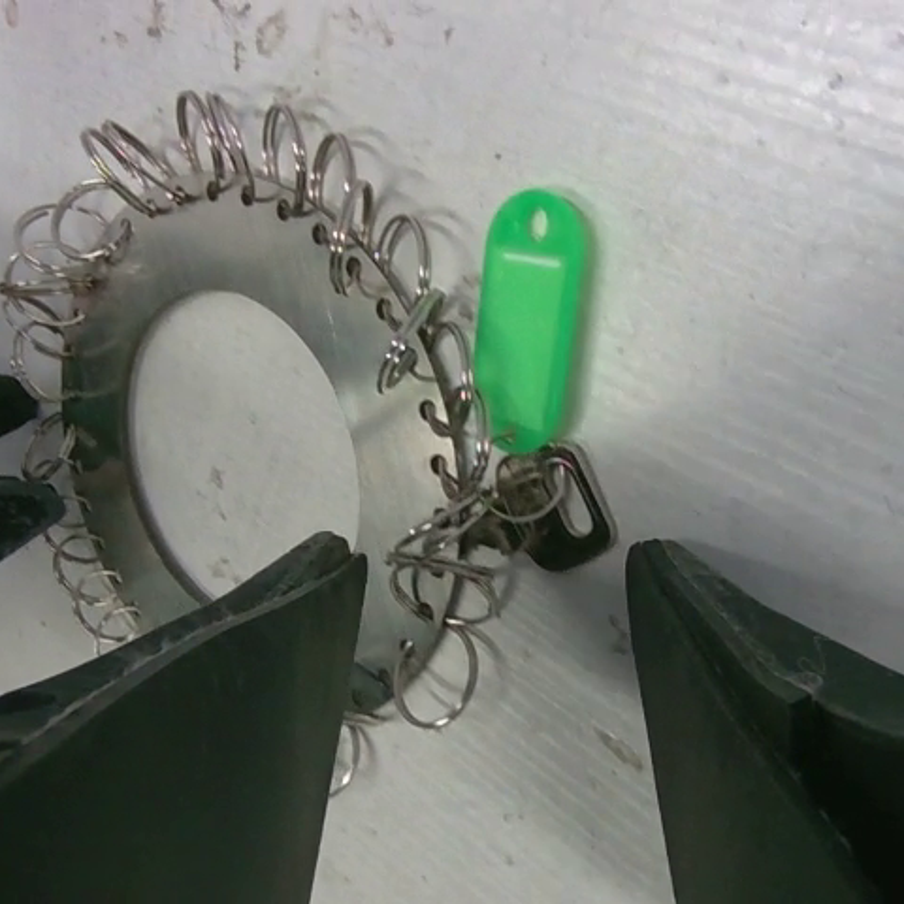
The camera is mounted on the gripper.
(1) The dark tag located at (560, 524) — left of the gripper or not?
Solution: no
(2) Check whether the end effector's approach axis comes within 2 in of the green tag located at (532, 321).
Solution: yes
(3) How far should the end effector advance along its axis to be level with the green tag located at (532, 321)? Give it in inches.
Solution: 1.3 in
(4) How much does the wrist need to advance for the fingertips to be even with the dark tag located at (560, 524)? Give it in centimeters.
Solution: 0.9 cm
